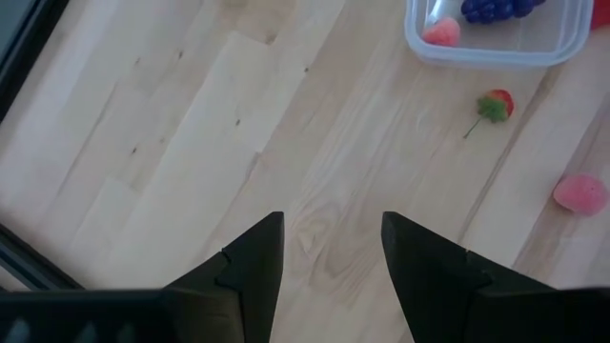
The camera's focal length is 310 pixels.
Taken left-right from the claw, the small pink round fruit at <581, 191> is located 0.19 m right.
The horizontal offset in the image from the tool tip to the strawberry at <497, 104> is 0.14 m right.
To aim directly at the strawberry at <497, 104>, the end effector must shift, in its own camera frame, up.
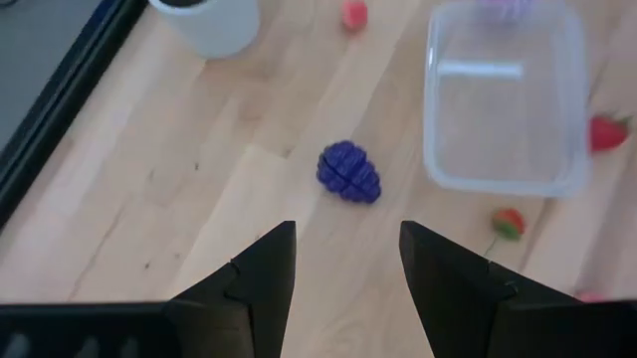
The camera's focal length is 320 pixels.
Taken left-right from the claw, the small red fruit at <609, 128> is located 0.23 m right.
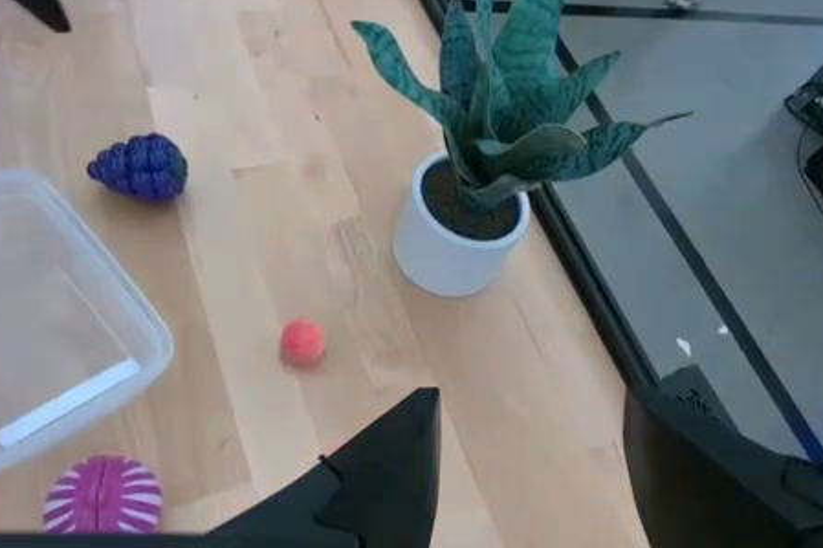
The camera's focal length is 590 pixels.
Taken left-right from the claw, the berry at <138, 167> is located 0.25 m left.
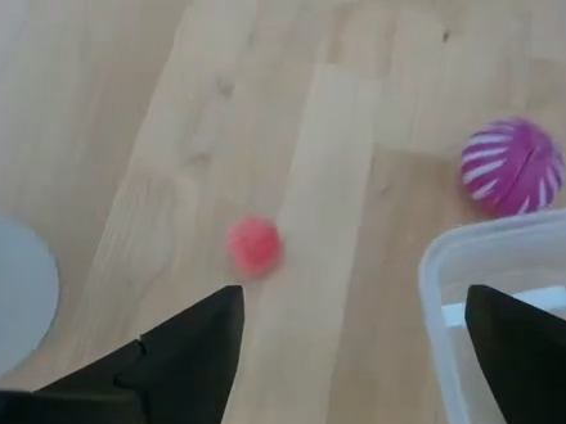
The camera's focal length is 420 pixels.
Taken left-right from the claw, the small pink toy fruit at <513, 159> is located 0.09 m right.
